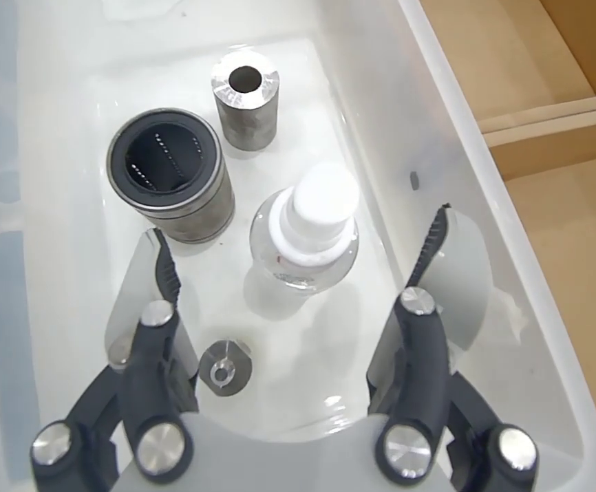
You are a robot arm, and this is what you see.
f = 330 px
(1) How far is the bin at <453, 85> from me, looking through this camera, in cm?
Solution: 13 centimetres or so.
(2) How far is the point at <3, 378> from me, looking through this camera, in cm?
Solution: 10 centimetres or so.
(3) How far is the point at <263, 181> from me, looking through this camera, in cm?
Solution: 22 centimetres or so.
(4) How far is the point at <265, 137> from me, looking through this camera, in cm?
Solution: 21 centimetres or so.
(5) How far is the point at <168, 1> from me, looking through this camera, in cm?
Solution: 19 centimetres or so.
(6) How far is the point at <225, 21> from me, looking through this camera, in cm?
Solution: 21 centimetres or so.
